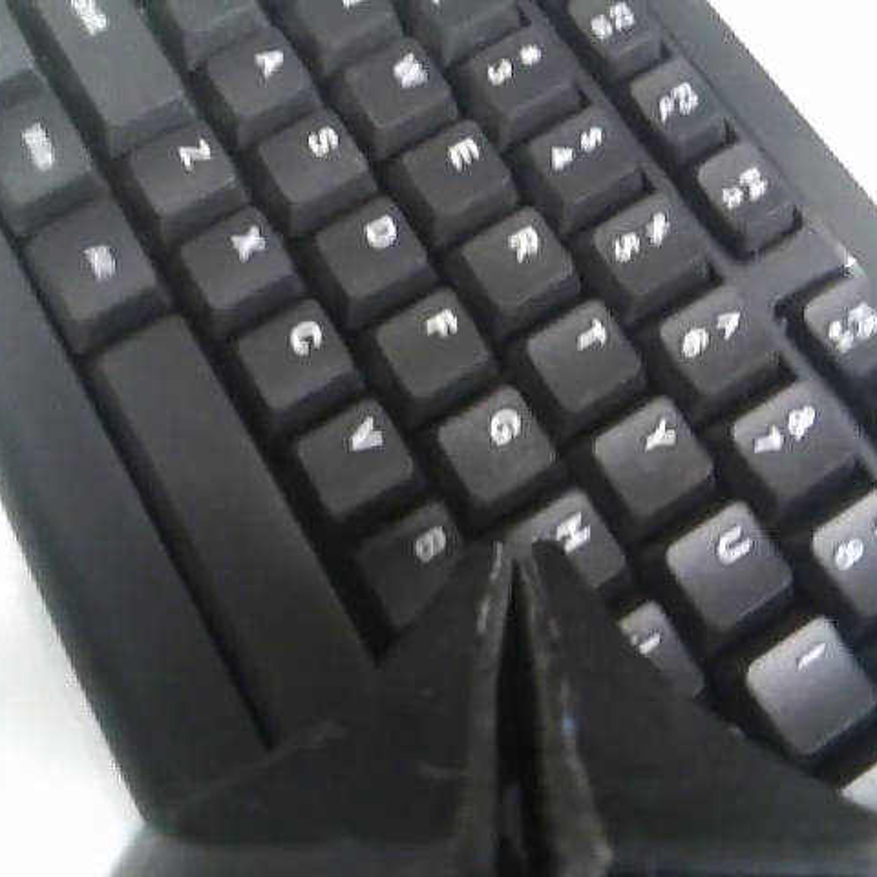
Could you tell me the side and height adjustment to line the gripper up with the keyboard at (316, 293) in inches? left 1.2 in, up 1.6 in
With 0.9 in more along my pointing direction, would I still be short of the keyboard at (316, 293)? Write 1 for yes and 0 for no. 1
